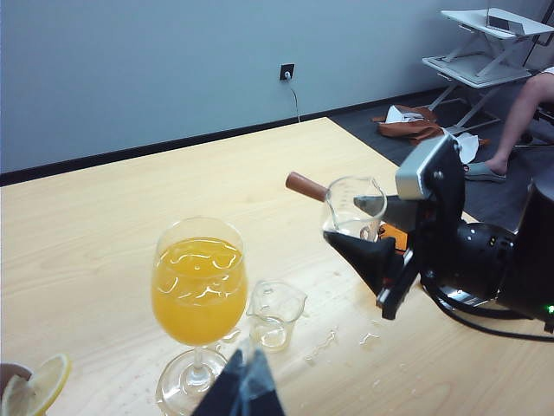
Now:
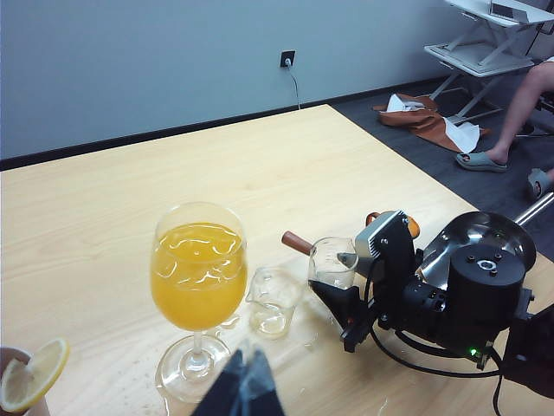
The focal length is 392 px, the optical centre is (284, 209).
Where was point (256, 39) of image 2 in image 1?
[256, 53]
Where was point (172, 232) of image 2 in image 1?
[173, 247]
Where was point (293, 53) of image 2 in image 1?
[292, 66]
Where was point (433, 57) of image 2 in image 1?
[431, 69]
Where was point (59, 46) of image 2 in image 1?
[61, 61]
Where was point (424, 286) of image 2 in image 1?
moved
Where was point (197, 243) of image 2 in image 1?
[198, 258]
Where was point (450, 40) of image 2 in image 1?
[448, 52]
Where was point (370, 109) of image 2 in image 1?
[369, 121]
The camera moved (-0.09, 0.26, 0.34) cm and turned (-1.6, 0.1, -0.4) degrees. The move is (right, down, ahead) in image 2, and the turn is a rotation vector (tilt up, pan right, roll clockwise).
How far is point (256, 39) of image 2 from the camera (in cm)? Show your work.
Same point in image 1: (256, 53)
Lens distortion: small
Without the rotation = (256, 53) rotated by (1.6, -0.1, 0.4) degrees = (256, 40)
Shift in y = 40 - 39 = 1 px, too small to triangulate
Estimated depth ≈ 211.5 cm
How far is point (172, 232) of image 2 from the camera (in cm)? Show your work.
Same point in image 1: (173, 247)
Lens distortion: small
Without the rotation = (173, 247) rotated by (1.6, -0.1, 0.4) degrees = (172, 235)
Shift in y = 235 - 232 = 3 px, too small to triangulate
Estimated depth ≈ 29.6 cm
